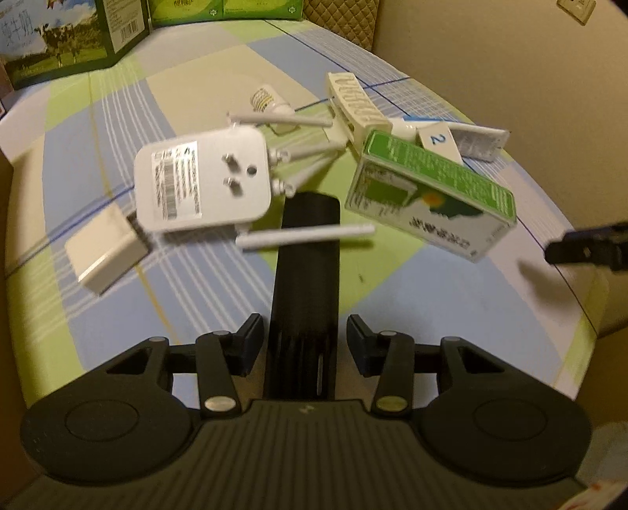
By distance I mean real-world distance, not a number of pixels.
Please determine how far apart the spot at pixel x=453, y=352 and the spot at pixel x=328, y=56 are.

About 38.5 cm

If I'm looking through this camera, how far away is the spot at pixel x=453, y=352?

About 8.1 cm

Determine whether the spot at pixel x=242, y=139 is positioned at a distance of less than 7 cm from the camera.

No

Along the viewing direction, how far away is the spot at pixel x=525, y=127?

About 57.9 cm

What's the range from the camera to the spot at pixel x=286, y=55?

About 32.2 cm

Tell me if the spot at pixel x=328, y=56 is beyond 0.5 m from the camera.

No

